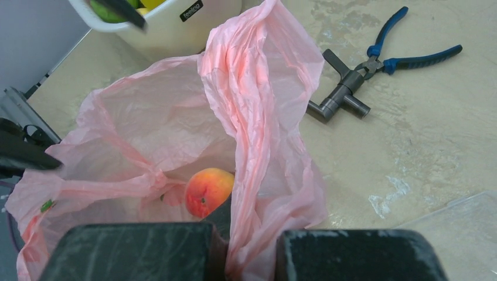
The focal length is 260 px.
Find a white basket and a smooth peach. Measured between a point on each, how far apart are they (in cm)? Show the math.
White basket: pixel (174, 37), depth: about 43.6 cm
Smooth peach: pixel (209, 185), depth: about 33.7 cm
Offset across the image: about 25.1 cm
Depth offset = 43.6 - 33.7 = 9.9 cm
Distance = sqrt(offset across the image^2 + depth offset^2) = sqrt(25.1^2 + 9.9^2) = 27.0 cm
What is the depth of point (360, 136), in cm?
37.7
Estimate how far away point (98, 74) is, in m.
0.571
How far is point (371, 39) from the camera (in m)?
0.427
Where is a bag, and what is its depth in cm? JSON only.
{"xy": [204, 112], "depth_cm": 32.5}
